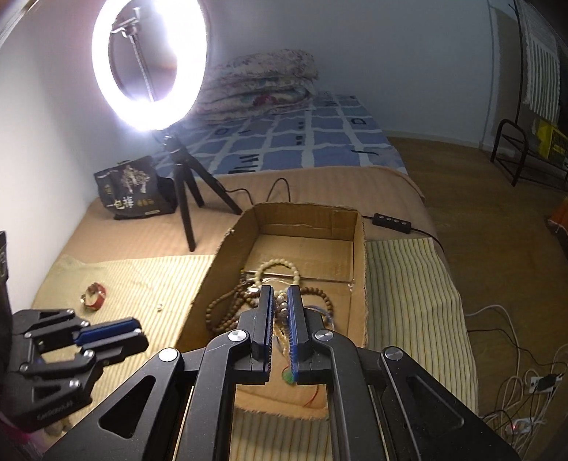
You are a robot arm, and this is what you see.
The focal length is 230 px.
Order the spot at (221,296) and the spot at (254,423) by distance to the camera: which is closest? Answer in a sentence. In the comparison between the spot at (221,296) and the spot at (254,423), the closer to the camera is the spot at (254,423).
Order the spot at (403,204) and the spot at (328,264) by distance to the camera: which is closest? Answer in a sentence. In the comparison between the spot at (403,204) and the spot at (328,264), the closer to the camera is the spot at (328,264).
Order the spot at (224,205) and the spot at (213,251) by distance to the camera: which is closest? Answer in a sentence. In the comparison between the spot at (224,205) and the spot at (213,251), the closer to the camera is the spot at (213,251).
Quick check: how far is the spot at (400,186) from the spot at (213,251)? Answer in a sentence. Taking depth into account, the spot at (400,186) and the spot at (213,251) are 39.9 centimeters apart.
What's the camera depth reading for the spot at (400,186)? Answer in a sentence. Relative to the camera, the spot at (400,186) sits at a depth of 43.3 centimeters.
